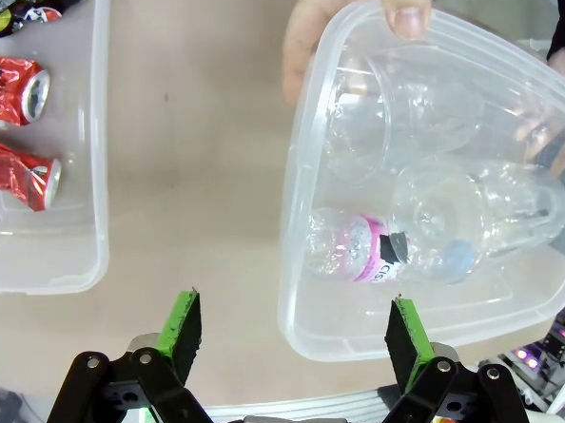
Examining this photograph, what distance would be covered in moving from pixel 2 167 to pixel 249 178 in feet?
0.874

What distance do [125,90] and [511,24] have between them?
532 millimetres

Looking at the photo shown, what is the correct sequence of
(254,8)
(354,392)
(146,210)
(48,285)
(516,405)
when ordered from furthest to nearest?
(354,392) > (146,210) > (254,8) > (48,285) > (516,405)

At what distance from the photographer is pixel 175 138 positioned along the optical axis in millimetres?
336

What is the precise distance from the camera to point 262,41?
326 mm

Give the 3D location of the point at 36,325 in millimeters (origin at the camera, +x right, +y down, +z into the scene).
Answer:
(-325, 150, 357)

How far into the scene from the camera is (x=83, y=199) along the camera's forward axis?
33.0cm

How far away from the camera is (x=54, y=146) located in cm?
30.6

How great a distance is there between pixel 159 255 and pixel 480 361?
0.649m

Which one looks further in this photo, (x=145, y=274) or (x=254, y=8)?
(x=145, y=274)

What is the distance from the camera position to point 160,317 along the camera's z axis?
0.393 meters

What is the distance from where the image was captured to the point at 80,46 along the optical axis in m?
0.282

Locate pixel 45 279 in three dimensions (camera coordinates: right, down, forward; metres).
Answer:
(-0.218, 0.062, 0.260)

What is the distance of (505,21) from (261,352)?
0.598 metres

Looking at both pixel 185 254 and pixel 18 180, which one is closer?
pixel 18 180

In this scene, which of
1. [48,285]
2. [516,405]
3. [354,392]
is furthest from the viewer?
[354,392]

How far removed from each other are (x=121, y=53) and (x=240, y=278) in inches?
11.19

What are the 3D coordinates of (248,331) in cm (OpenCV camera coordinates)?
(-4.3, 15.5, 42.7)

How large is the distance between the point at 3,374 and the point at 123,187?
38.5cm

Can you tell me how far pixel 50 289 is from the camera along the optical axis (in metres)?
0.250

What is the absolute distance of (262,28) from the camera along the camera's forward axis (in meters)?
0.321

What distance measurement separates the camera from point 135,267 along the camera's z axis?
367 mm

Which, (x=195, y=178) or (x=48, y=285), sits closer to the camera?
(x=48, y=285)
